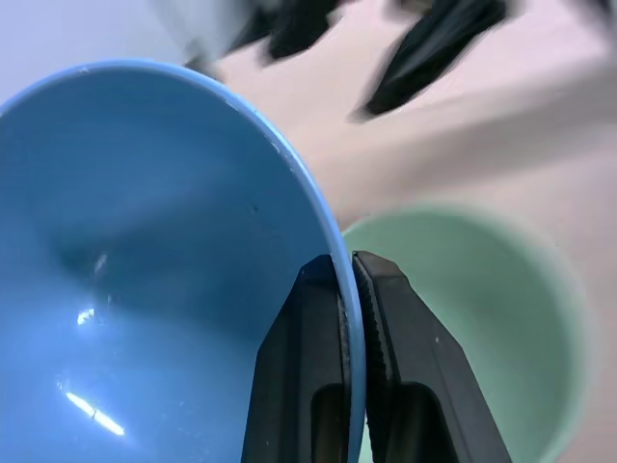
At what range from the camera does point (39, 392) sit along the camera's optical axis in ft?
0.419

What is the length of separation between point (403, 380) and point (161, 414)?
0.329 feet

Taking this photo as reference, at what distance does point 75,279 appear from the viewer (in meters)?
0.138

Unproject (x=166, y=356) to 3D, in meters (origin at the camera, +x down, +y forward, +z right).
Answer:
(0.043, 0.131, -0.049)

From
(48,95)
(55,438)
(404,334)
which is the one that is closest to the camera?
(404,334)

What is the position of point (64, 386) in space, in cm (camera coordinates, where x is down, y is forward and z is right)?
(5.3, 13.0, -8.5)

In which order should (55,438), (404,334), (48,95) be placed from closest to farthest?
1. (404,334)
2. (48,95)
3. (55,438)

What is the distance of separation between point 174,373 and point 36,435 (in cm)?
4.8

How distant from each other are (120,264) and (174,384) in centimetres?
4.7

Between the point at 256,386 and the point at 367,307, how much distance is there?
24 millimetres

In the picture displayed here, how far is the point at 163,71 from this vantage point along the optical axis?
8.0 centimetres

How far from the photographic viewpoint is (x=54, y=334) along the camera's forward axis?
0.440 feet

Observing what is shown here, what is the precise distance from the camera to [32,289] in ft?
0.434

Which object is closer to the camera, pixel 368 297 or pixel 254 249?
pixel 368 297

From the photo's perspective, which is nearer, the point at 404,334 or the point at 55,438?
the point at 404,334

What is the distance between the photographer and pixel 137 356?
13.3 centimetres

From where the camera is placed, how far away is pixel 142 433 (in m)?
0.125

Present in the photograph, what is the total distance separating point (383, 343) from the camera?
63 millimetres

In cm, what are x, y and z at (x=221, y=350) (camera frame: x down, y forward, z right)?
(3.9, 12.5, -2.9)

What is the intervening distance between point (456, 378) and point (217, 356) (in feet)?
0.282

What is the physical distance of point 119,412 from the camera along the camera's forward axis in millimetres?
128

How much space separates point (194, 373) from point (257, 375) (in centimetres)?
7.5

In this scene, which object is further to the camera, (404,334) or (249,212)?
(249,212)
